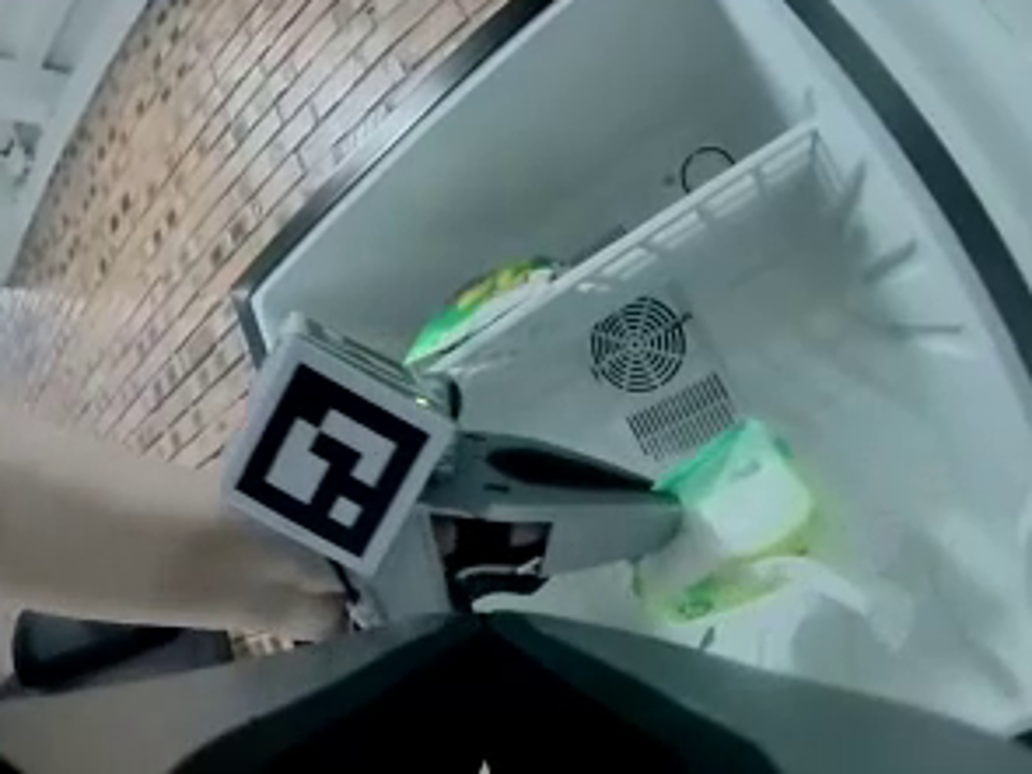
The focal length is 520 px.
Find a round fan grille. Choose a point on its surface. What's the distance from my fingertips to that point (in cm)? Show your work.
Where the fingertips would meet: pixel (458, 589), depth ≈ 10.7 cm
Round fan grille: pixel (634, 344), depth ≈ 42.9 cm
Ahead = object depth - fingertip depth = 42.9 - 10.7 = 32.2 cm
Right of the fingertips ≈ 12.7 cm
Down from the fingertips ≈ -5.0 cm
Total distance = √(ahead² + right² + down²) = √(32.2² + 12.7² + (-5.0)²) = 35.0 cm
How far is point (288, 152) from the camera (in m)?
0.84
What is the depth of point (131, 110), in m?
1.13
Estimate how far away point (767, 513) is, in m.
0.21
